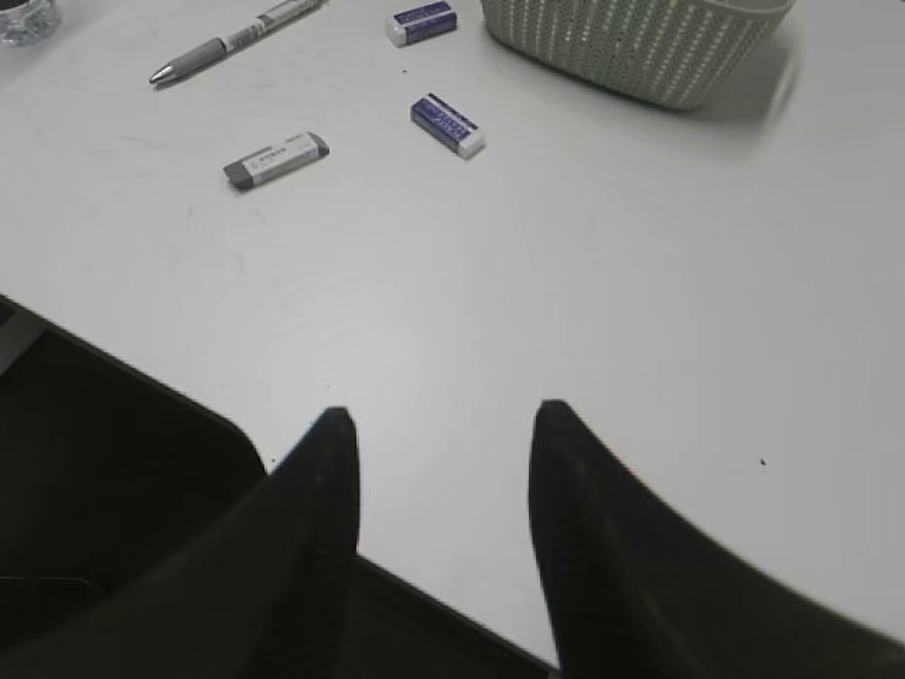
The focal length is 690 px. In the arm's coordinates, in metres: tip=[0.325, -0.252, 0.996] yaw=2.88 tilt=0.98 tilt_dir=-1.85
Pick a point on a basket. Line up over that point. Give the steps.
Basket: at (638, 41)
Spot straight below the gripper: (428, 628)
Gap right in the image ≈ 0.130 m
Gap up in the image ≈ 0.327 m
Image right, in the arm's axes = (cos(yaw), sin(yaw)) = (cos(2.88), sin(2.88)) = (-0.966, 0.259)
Image up, in the arm's axes = (-sin(yaw), cos(yaw)) = (-0.259, -0.966)
Move = gap right × image right + gap up × image up = 0.130 × (-0.966, 0.259) + 0.327 × (-0.259, -0.966) = (-0.210, -0.282) m
Goal = tip + move = (0.325, -0.252) + (-0.210, -0.282) = (0.115, -0.534) m
Distance to move = √((-0.210)² + (-0.282)²) = 0.352 m
Lined up to begin with (within 0.02 m)? 0.352 ≥ 0.02, so no
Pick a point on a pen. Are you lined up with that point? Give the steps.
Pen: at (235, 38)
Spot straight below the gripper: (428, 628)
Gap right in the image ≈ -0.130 m
Gap up in the image ≈ 0.369 m
Image right, in the arm's axes = (cos(yaw), sin(yaw)) = (cos(2.88), sin(2.88)) = (-0.966, 0.259)
Image up, in the arm's axes = (-sin(yaw), cos(yaw)) = (-0.259, -0.966)
Move = gap right × image right + gap up × image up = -0.130 × (-0.966, 0.259) + 0.369 × (-0.259, -0.966) = (0.030, -0.390) m
Goal = tip + move = (0.325, -0.252) + (0.030, -0.390) = (0.355, -0.642) m
Distance to move = √(0.030² + (-0.390)²) = 0.391 m
Lined up (within 0.02 m)? 0.391 ≥ 0.02, so no
